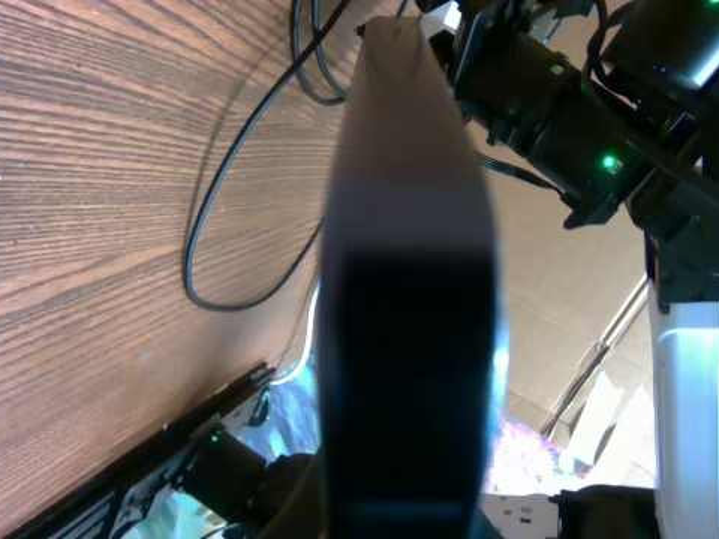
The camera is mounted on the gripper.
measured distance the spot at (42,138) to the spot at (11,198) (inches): 1.1
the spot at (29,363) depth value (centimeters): 25.7
